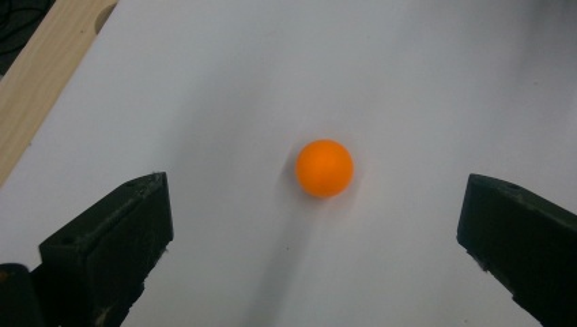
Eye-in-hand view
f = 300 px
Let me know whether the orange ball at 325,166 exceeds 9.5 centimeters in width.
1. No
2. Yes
1
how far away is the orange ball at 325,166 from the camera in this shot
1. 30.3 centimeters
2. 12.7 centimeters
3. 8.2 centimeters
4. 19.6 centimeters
4
